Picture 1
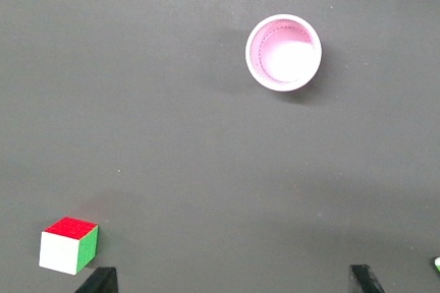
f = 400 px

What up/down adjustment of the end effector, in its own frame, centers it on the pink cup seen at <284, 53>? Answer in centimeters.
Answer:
15.2 cm up
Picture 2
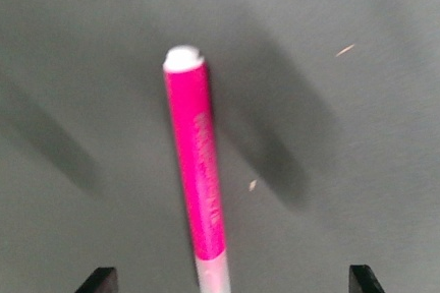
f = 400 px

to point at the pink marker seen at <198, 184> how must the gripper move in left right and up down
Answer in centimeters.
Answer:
1.5 cm left, 4.5 cm up
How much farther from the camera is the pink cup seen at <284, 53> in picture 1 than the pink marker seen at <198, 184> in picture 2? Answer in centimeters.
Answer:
38.3 cm
